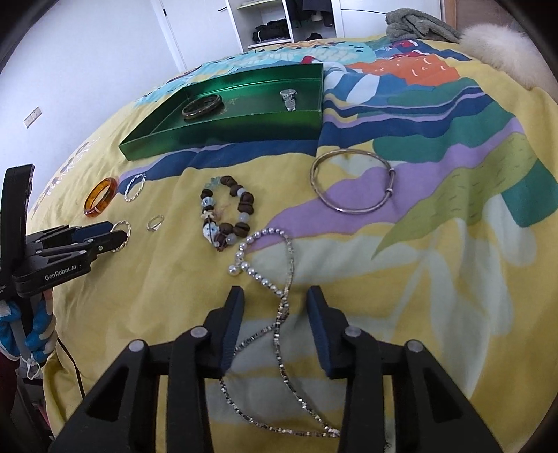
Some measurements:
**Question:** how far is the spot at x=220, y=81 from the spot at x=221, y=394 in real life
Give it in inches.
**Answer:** 18.6 inches.

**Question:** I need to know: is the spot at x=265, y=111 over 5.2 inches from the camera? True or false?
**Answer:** True.

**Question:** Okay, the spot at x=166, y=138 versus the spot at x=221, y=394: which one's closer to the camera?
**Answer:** The spot at x=221, y=394.

